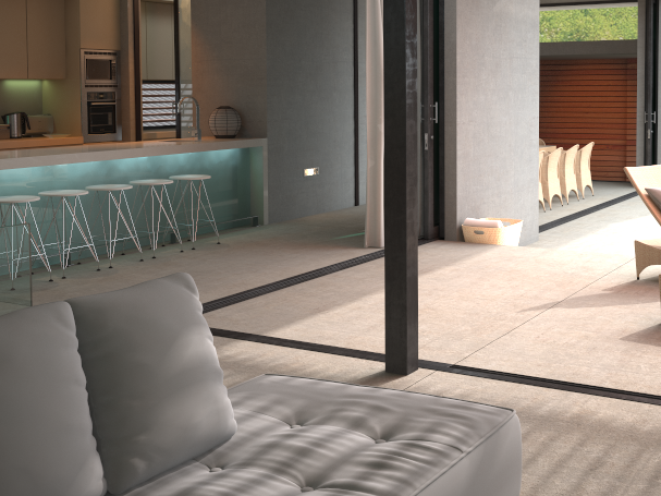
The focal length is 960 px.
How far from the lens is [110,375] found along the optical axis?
2519mm

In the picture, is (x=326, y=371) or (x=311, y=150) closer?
(x=326, y=371)

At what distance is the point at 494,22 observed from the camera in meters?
9.39

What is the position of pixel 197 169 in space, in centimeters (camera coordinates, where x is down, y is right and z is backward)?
(-76, -128, -933)

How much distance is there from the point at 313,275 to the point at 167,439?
15.6ft

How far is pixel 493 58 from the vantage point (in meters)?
9.43

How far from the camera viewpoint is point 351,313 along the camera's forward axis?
618cm

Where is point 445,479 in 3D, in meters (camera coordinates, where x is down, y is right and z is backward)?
(0.60, 0.31, -2.61)

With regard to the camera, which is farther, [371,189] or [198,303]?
[371,189]

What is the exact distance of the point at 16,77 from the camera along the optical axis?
1000 centimetres

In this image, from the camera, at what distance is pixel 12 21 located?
9.86 metres

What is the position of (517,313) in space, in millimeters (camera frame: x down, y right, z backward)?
(409, 1183, -6115)

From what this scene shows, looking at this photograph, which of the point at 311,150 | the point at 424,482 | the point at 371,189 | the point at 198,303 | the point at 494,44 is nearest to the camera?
the point at 424,482

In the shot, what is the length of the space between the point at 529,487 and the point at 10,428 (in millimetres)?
1939

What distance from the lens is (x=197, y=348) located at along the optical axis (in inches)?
108

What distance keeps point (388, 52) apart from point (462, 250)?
4122mm

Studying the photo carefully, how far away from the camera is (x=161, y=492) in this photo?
252cm

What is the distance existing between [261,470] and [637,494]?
1.47m

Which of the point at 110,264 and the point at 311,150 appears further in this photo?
the point at 311,150

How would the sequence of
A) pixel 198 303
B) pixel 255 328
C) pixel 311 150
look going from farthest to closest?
pixel 311 150 → pixel 255 328 → pixel 198 303

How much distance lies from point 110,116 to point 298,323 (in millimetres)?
5764

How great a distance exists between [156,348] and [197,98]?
8.06m

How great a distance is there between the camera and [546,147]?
49.2ft
